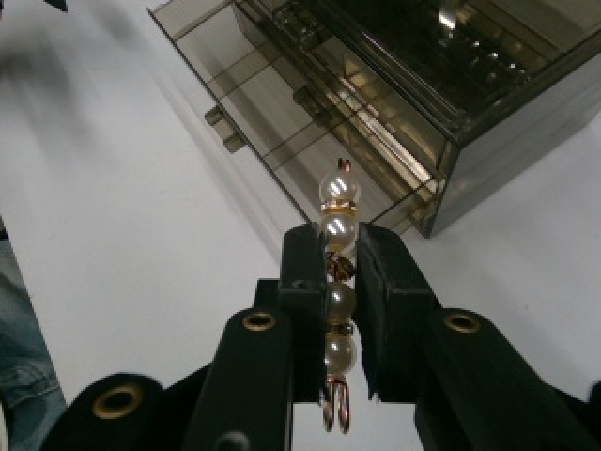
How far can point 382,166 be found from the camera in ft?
0.871

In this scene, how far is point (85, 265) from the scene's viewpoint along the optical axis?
289 millimetres

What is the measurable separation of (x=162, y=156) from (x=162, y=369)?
6.14 inches

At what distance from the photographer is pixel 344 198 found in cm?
9.3

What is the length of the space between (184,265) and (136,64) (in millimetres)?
199

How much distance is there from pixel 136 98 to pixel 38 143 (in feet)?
0.301

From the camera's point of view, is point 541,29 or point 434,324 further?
point 541,29

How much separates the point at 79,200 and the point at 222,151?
0.118 m

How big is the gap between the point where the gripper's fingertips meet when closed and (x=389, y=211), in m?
0.090

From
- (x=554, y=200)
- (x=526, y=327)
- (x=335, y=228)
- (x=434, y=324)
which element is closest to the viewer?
(x=434, y=324)

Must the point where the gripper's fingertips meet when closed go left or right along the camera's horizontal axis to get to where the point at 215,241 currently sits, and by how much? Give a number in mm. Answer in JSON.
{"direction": "left", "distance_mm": 66}

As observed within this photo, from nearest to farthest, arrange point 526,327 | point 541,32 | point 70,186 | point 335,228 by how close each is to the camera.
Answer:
point 335,228 < point 526,327 < point 541,32 < point 70,186

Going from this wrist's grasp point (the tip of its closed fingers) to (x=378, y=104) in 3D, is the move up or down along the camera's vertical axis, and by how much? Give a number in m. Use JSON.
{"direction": "up", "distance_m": 0.067}

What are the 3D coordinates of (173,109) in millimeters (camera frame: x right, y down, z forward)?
(-103, -93, 328)

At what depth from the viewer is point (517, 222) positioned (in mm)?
246

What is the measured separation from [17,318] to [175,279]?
0.237m

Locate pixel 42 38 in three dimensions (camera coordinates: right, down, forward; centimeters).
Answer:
(-25.2, -18.3, 39.3)

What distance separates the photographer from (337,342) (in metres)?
0.086

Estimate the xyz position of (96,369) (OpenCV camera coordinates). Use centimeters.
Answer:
(-13.0, 9.2, 25.9)

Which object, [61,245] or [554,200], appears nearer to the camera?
[554,200]

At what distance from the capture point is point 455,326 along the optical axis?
69 millimetres

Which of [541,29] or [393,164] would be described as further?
[541,29]

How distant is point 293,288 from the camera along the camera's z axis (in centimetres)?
7.3

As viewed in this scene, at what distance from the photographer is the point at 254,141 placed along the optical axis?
0.303m

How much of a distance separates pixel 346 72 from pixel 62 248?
23.7 centimetres

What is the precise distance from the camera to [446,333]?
66 mm

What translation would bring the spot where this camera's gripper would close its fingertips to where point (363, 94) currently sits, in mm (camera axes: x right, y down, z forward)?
(25, -74, 99)
